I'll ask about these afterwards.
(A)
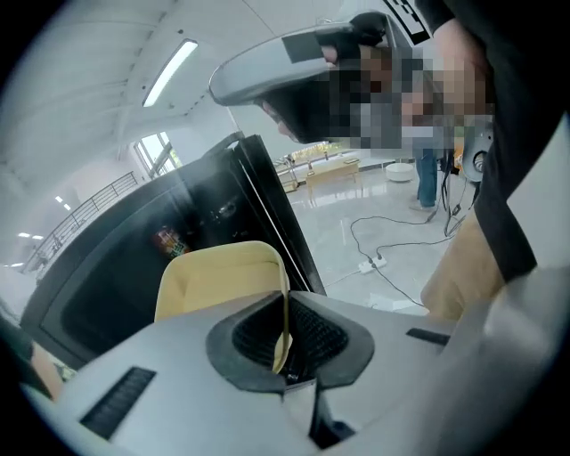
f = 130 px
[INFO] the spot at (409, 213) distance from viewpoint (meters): 1.37
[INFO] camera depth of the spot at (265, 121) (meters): 2.76
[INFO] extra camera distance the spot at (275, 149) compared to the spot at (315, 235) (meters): 1.48
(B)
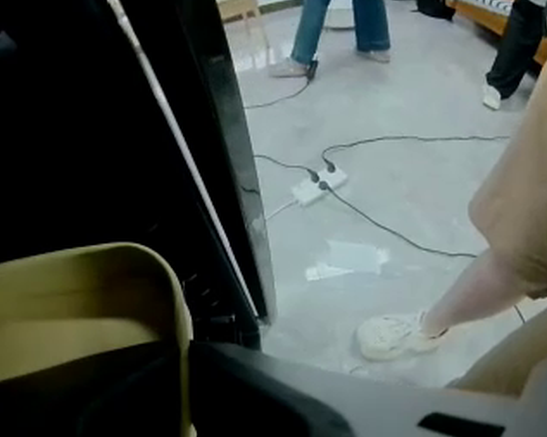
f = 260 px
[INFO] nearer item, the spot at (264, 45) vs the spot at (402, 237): spot at (402, 237)
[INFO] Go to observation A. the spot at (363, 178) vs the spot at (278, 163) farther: spot at (278, 163)
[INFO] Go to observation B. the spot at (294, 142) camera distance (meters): 1.45
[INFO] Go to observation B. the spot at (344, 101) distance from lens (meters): 1.64
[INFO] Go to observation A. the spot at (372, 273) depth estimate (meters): 1.04
